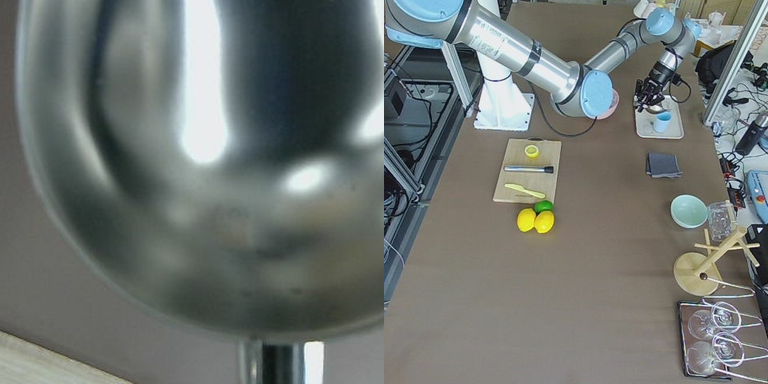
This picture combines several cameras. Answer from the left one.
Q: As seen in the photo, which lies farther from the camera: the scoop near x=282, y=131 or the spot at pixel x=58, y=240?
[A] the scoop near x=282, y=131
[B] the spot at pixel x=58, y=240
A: B
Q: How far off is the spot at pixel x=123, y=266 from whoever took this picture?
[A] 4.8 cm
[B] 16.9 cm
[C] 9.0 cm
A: C
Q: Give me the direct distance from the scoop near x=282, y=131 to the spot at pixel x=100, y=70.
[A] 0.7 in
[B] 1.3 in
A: B
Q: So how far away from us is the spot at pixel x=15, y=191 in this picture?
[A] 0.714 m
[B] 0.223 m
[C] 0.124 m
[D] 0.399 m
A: D
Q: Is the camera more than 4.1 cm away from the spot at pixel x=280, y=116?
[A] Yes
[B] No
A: A
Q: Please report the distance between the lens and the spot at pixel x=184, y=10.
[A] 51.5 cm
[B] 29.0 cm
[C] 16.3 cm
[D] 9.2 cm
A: D
